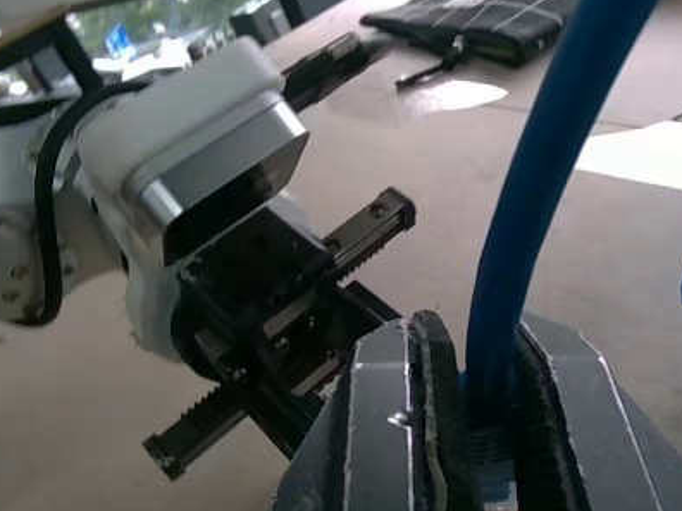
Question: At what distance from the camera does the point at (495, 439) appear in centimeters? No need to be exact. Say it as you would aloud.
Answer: eight centimetres

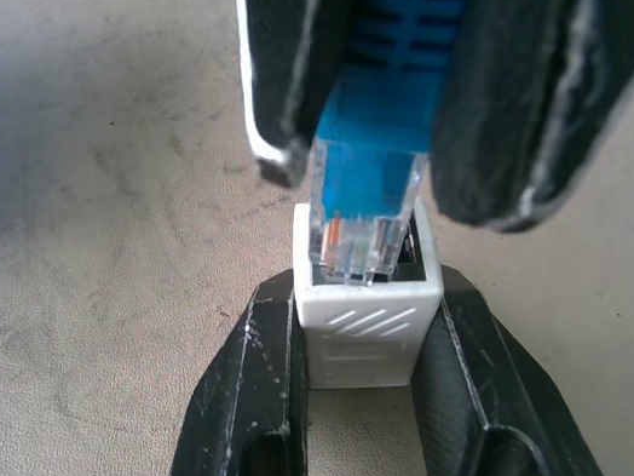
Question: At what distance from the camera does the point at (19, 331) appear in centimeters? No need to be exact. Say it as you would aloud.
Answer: ten centimetres

